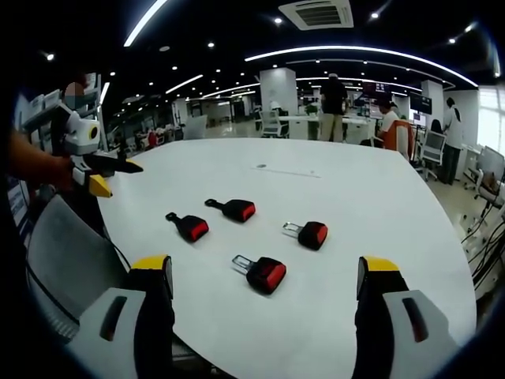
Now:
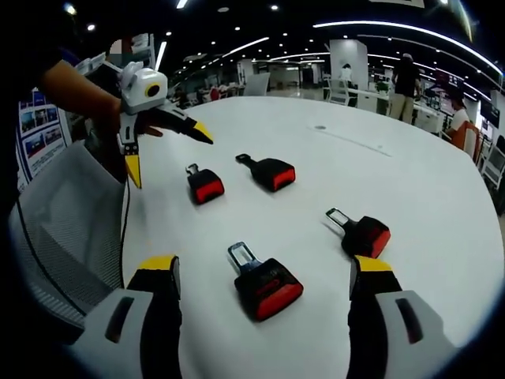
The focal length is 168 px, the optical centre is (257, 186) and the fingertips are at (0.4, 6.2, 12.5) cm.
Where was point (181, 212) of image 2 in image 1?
[181, 251]
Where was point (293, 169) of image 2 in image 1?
[253, 204]
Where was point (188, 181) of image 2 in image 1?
[177, 227]
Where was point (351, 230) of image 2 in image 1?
[301, 232]
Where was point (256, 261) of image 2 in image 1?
[252, 262]
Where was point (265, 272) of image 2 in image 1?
[262, 264]
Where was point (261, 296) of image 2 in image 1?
[266, 276]
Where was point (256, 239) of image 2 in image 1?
[245, 252]
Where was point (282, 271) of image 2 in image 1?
[271, 260]
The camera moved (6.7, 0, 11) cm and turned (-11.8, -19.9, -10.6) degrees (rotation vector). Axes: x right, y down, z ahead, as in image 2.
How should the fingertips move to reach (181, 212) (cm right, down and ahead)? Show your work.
Same point in image 1: (181, 251)
Lens distortion: too large to triangulate
Depth ~ 25.6 cm
Right of the camera ~ -12.7 cm
Down from the camera ~ 4.3 cm
Offset = (right, down, depth) - fingertips = (-12.7, 4.3, 25.6) - (0.4, 6.2, 12.5) = (-13.1, -1.9, 13.1) cm
Would the fingertips close on that exact spot? no
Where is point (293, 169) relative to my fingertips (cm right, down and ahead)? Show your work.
Same point in image 1: (253, 204)
Lens distortion: too large to triangulate
Depth ~ 28.0 cm
Right of the camera ~ 6.3 cm
Down from the camera ~ -3.0 cm
Offset = (right, down, depth) - fingertips = (6.3, -3.0, 28.0) - (0.4, 6.2, 12.5) = (5.9, -9.2, 15.5) cm
Would the fingertips close on that exact spot? no
